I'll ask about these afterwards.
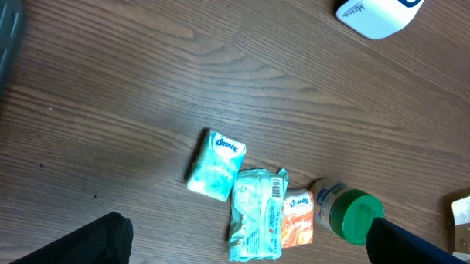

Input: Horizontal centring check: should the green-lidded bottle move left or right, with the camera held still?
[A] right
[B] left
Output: B
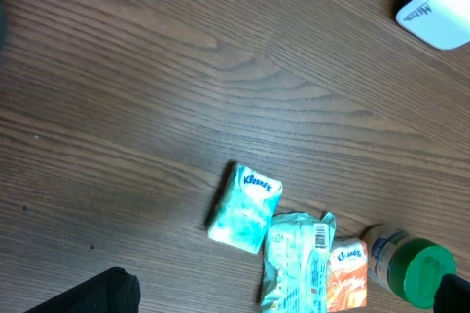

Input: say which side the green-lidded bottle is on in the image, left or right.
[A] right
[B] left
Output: A
